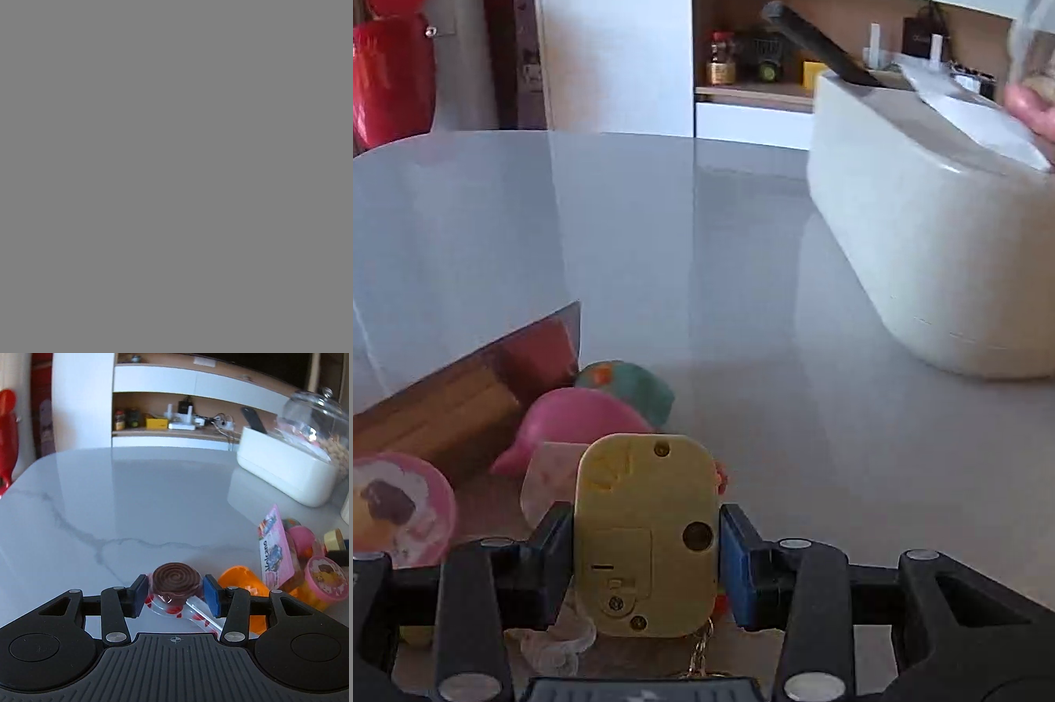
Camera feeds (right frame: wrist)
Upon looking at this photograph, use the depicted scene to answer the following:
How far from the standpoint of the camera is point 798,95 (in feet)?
4.58

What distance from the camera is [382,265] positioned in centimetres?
34.8

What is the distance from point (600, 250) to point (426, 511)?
0.789 feet

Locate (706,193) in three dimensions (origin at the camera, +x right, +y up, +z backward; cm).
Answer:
(0.3, 11.9, -43.9)

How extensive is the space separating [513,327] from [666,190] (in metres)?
0.20

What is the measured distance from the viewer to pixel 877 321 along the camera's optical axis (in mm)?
303

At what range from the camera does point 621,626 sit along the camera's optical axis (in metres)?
0.12

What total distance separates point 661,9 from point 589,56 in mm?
256

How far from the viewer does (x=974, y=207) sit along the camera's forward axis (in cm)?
21.6

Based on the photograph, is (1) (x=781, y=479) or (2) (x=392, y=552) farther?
(1) (x=781, y=479)

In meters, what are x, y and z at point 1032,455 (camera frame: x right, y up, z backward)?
(0.142, -0.043, -0.223)

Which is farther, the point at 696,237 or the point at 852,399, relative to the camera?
the point at 696,237

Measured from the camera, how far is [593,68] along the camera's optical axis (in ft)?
4.99

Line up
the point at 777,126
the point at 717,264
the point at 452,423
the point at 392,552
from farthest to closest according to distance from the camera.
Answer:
the point at 777,126, the point at 717,264, the point at 452,423, the point at 392,552

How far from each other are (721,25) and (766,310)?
5.132ft

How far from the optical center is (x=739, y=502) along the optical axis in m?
0.20

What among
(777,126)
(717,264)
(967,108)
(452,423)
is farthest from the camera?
(777,126)

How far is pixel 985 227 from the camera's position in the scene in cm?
21.7

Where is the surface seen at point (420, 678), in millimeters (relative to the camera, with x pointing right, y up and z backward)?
(-81, -96, -139)

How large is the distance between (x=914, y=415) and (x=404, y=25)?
1538mm

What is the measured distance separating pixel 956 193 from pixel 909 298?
6.2 centimetres

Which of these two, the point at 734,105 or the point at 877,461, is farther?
the point at 734,105

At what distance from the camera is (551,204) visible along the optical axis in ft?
1.39
